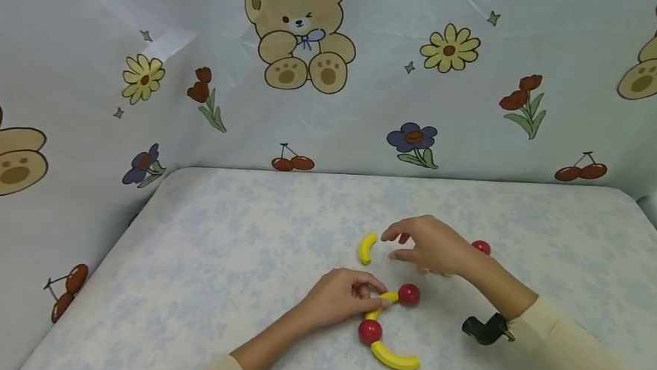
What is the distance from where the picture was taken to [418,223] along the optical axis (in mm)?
489

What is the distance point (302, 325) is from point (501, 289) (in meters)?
0.26

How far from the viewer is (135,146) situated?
0.63 m

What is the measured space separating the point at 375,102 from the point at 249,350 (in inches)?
18.76

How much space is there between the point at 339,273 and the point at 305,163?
0.33 meters

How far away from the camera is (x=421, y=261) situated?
46.9 centimetres

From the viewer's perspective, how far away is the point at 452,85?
1.908ft

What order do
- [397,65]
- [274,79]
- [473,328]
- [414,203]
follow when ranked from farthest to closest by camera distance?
[414,203] > [274,79] > [397,65] > [473,328]

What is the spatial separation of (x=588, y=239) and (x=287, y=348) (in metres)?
0.56

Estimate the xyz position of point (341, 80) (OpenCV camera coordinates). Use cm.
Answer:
(2.4, -21.0, 62.7)

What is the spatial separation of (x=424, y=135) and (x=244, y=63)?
0.36 meters

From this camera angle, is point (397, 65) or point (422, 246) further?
point (397, 65)

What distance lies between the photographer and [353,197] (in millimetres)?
738

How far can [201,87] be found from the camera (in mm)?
699

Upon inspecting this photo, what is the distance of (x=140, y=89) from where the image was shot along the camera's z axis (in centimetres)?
55.0

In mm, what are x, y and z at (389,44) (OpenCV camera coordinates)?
(99, -254, 555)

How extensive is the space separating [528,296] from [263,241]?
436mm

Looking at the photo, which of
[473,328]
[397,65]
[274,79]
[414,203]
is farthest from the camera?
[414,203]

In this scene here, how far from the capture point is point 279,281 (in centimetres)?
60.0

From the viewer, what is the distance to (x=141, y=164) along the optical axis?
68.2cm

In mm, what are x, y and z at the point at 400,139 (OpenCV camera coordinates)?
(146, -101, 700)

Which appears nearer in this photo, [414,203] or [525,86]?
[525,86]
